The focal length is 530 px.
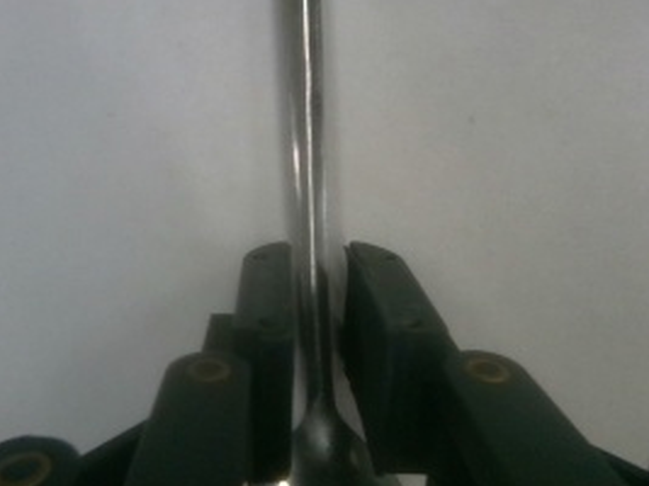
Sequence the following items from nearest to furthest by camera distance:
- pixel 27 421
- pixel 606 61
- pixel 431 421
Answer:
pixel 431 421
pixel 27 421
pixel 606 61

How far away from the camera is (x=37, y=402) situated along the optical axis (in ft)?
0.344

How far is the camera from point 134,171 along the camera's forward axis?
0.112 meters

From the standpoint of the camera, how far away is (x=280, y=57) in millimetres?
118

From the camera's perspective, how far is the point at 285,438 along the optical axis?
0.073 metres

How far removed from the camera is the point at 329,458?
0.286 ft

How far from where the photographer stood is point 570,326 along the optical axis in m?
0.117

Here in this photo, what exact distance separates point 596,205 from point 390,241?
0.150ft

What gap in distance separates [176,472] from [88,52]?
99 millimetres

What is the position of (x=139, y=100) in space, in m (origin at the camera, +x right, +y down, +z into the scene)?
(-0.041, -0.032, 0.114)

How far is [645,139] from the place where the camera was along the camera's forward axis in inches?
4.84

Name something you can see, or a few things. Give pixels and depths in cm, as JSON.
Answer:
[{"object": "metal spoon", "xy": [307, 103], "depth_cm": 11.7}]

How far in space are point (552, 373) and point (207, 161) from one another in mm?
86

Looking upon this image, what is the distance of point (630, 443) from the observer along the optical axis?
4.53 inches

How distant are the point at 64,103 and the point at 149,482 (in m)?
0.093

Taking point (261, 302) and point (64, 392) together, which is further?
point (64, 392)

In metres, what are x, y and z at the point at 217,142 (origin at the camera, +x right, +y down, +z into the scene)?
(-0.024, -0.022, 0.114)

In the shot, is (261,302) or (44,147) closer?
(261,302)
